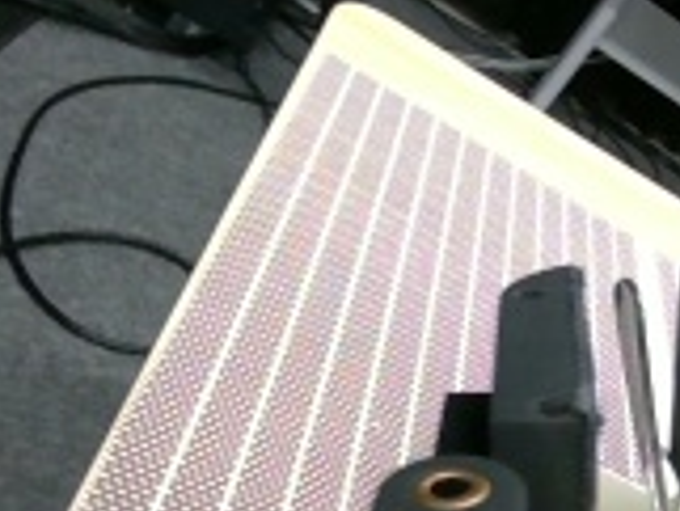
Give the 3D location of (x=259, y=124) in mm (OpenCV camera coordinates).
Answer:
(-122, -216, 1595)

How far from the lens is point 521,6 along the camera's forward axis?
2271 mm

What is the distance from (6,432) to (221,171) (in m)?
0.57

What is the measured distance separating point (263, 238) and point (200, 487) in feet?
0.29

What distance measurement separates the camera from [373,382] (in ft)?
0.83

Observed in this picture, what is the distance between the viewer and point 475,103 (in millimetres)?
412

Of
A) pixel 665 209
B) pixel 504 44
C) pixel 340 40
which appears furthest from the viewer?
pixel 504 44

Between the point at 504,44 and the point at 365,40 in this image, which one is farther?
the point at 504,44

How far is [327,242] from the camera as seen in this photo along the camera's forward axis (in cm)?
28.9

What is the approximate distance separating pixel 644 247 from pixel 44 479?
754 mm

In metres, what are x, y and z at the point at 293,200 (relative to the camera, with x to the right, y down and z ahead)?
(-0.013, -0.017, 0.296)

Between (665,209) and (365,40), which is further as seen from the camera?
(665,209)

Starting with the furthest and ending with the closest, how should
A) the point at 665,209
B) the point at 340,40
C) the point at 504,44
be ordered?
the point at 504,44
the point at 665,209
the point at 340,40

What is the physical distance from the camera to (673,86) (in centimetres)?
197.4

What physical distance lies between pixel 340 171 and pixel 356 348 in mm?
81

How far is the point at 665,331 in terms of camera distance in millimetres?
349

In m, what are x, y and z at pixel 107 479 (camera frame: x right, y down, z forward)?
(-0.046, 0.046, 0.200)

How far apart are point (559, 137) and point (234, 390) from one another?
25.7cm

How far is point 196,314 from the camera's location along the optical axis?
0.24 meters

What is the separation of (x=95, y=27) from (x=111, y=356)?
0.66 metres

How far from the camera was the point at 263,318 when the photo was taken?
0.832 ft

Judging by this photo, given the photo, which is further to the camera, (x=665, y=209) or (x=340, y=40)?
(x=665, y=209)

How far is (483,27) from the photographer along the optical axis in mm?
2320
